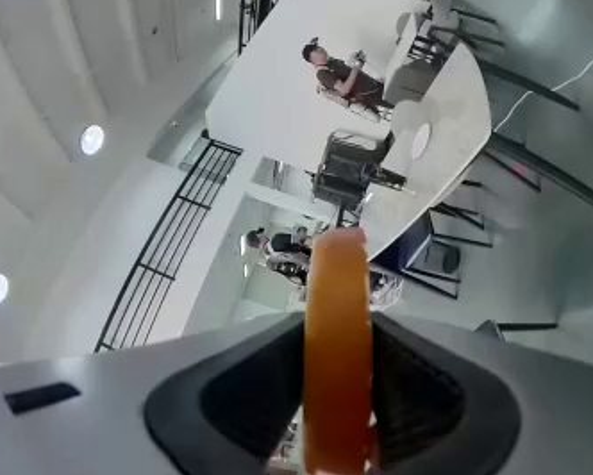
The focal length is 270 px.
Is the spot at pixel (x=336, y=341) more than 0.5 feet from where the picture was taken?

No.

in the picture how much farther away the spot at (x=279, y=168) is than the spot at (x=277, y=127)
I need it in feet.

Depth difference is 4.8 feet.

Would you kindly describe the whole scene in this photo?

The photo shows a tilted view of a bright indoor room with white walls, a pale table, dark chairs and a black railing. A couple of people wearing dark caps are in the background. In the foreground, an elongated orange object sits between the dark fingers of a gripper.

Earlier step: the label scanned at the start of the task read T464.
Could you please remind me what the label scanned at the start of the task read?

The label scanned at the start of the task read T464.

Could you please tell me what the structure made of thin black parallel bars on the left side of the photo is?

It appears to be a black metal railing.

